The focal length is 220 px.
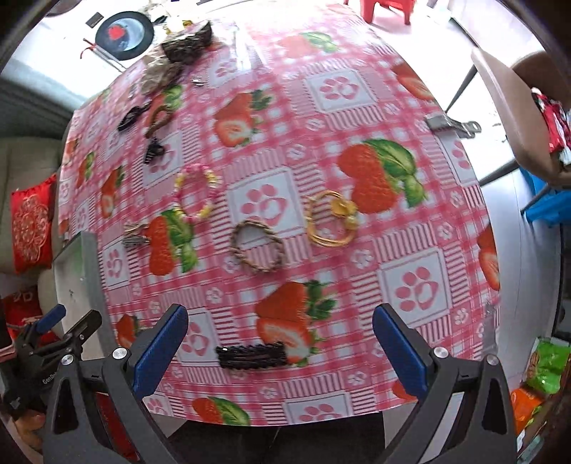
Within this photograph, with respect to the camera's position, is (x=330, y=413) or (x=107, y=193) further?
(x=107, y=193)

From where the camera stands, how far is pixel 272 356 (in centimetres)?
20.2

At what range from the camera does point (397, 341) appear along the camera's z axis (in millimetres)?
78

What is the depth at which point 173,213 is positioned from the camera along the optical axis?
247mm

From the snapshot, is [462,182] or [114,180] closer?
[462,182]

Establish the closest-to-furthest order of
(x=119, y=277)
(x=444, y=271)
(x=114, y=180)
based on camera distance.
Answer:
(x=444, y=271), (x=119, y=277), (x=114, y=180)

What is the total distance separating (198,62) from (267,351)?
45.6cm

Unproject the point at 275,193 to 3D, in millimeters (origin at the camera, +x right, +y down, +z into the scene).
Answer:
(-4, -50, 219)

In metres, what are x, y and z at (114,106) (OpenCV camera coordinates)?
(-0.388, -0.321, 0.327)

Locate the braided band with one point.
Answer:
(257,250)

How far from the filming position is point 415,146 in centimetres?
19.0

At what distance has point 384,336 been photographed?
91mm

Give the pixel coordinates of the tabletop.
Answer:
(410, 321)

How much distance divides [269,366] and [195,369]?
0.103 meters

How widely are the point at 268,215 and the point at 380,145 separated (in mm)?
141

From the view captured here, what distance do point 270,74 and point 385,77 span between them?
0.156m

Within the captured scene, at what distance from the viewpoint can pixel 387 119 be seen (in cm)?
19.8

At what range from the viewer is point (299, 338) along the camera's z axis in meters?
0.202

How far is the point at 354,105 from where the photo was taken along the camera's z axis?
0.207m
